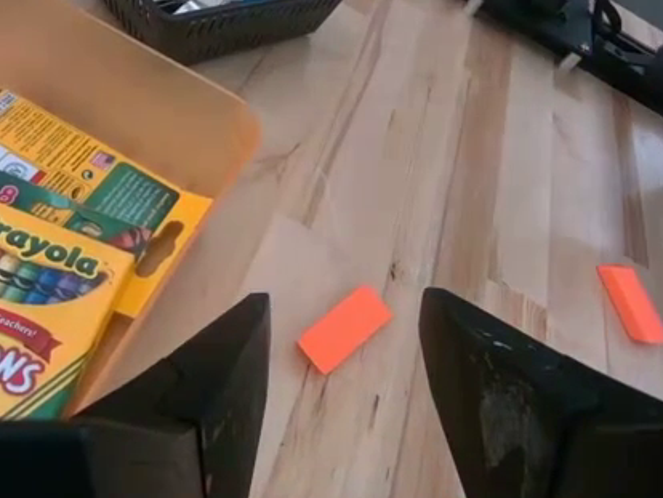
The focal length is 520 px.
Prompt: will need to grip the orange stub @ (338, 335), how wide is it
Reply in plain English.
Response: For the orange stub @ (338, 335), the width is 0.021 meters.

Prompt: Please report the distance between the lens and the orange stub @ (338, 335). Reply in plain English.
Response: Seen from the camera, the orange stub @ (338, 335) lies at a depth of 0.245 meters.

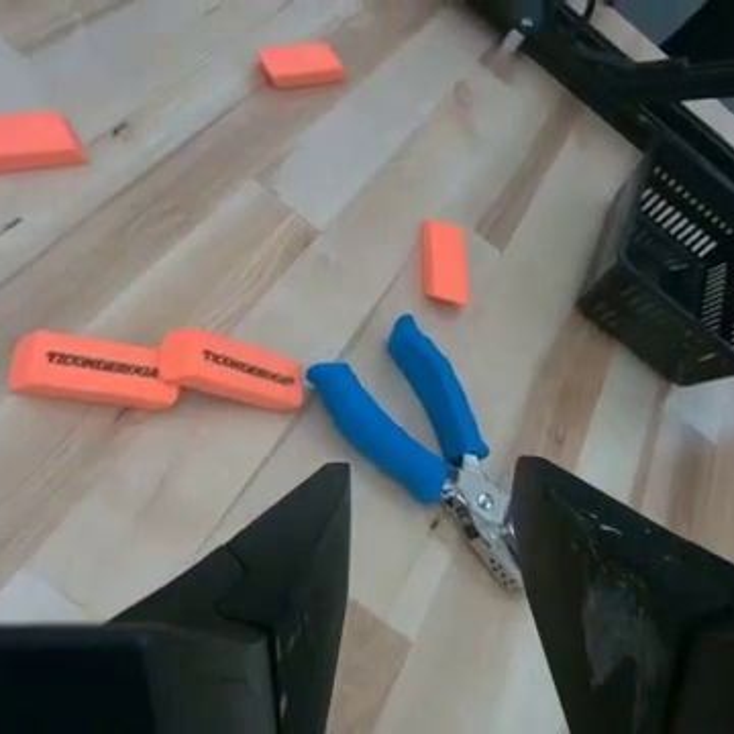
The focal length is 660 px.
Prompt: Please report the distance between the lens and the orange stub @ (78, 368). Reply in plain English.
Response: Seen from the camera, the orange stub @ (78, 368) lies at a depth of 0.238 meters.

